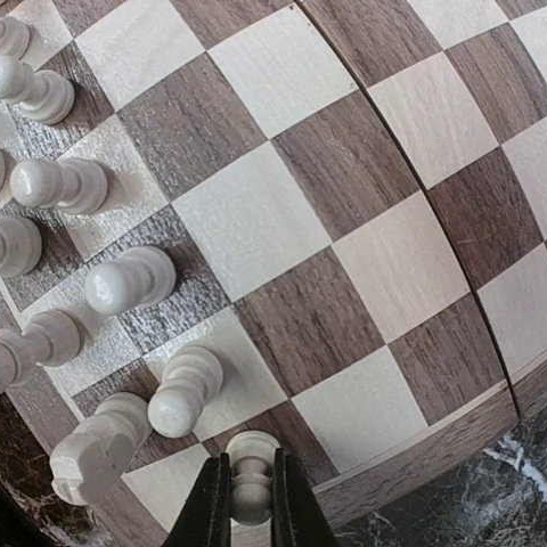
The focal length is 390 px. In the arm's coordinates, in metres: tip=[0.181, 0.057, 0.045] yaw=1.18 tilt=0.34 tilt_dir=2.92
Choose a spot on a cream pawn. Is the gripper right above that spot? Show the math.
Cream pawn: pixel (254, 454)
Where the gripper would land: (253, 449)
Error right in the picture ≈ 0.001 m
Error up in the picture ≈ 0.007 m
Picture right, in the arm's axes = (cos(yaw), sin(yaw)) = (cos(1.18), sin(1.18)) = (0.381, 0.925)
Picture up, in the arm's axes = (-sin(yaw), cos(yaw)) = (-0.925, 0.381)
Move = error right × picture right + error up × picture up = 0.001 × (0.381, 0.925) + 0.007 × (-0.925, 0.381) = (-0.006, 0.004) m
New position = tip + move = (0.181, 0.057) + (-0.006, 0.004) = (0.175, 0.061) m
Length of the move = √((-0.006)² + 0.004²) = 0.007 m
Lined up (within 0.02 m)? 0.007 < 0.02, so yes
